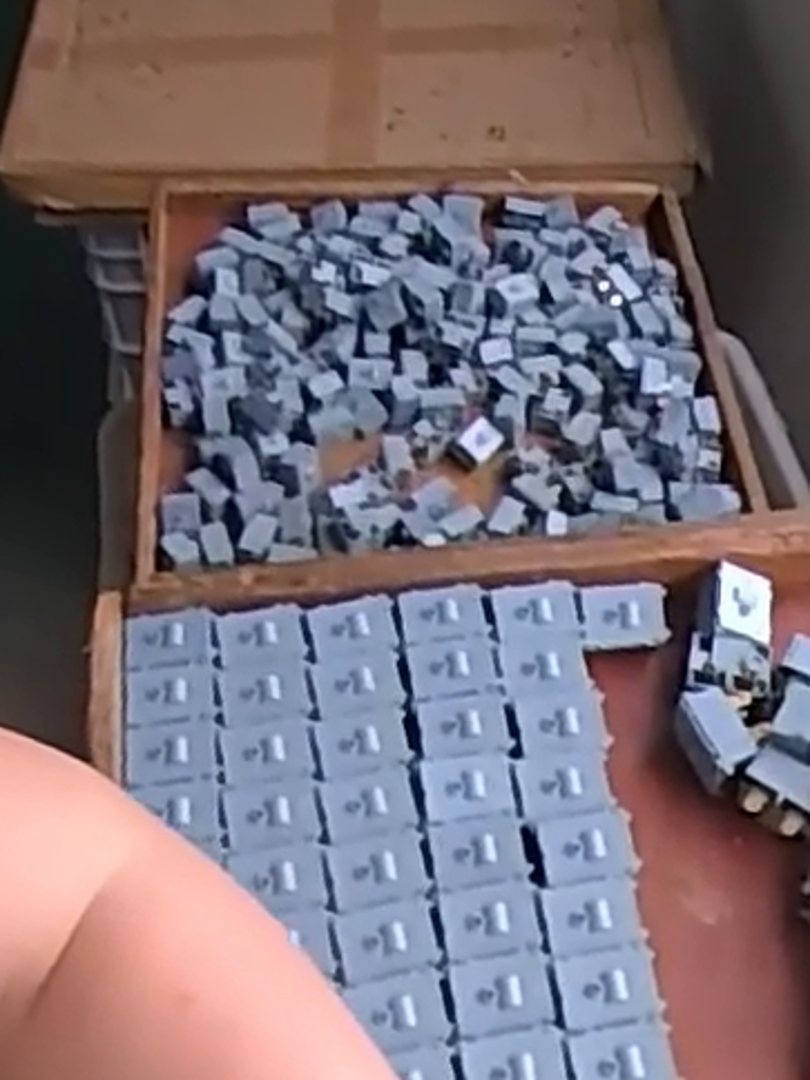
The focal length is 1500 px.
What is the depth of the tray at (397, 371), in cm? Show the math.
Edge pixels: (159, 423), (727, 375)
Physical size ≈ 39.5 cm
Size in the image = √((727 − 159)² + (423 − 375)²) = 570 px
Depth = focal length × physical size / size in the image = 1500 × 39.5 / 570 = 103.9 cm
